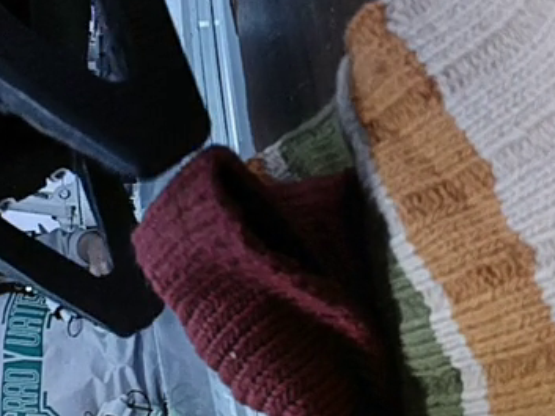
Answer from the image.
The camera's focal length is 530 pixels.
> Estimate depth: the spot at 250,137. Measure in mm. Tell me briefly.
Roughly 187 mm from the viewpoint.
> Which has the lower depth value, the spot at 301,41 or the spot at 370,110? Tell me briefly.
Should be the spot at 370,110.
> What's the range from the camera to the spot at 433,149 (mm)? Tell me briefly.
Around 72 mm.
> For the log: distance between the spot at 113,300 and the spot at 250,137 (mm)? Tell me briefly.
Approximately 84 mm.
> Would the spot at 113,300 be farther from the viewpoint than the spot at 214,182? True or false?
true
> What's the camera depth reading for the spot at 246,286 (mm)? Tell me briefly.
It's roughly 88 mm from the lens.
> Give an estimate of the distance between the spot at 370,110 and the spot at 214,182. Measure in mm. Tell me briefly.
Somewhere around 28 mm.
> What's the spatial distance between the spot at 433,149 and the spot at 301,41 (mm)? Tell me briefly.
Estimated: 70 mm.
